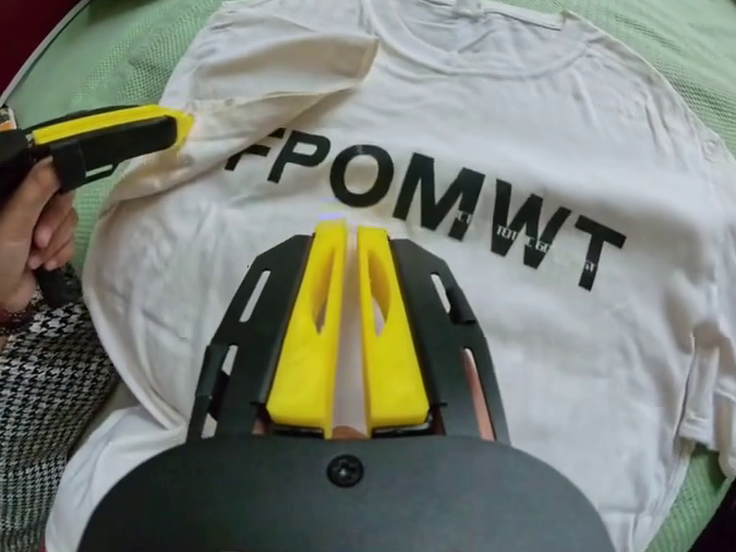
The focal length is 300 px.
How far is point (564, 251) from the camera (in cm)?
15.3
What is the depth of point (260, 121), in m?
0.203
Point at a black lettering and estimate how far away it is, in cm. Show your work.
Pixel: (468, 187)
Edges: (402, 182), (474, 208)
Apparent size = √((474 − 402)² + (208 − 182)²) = 77 px
Physical size ≈ 4.4 cm
Depth = focal length × physical size / apparent size = 300 × 4.4 / 77 = 17.1 cm
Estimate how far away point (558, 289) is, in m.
0.149
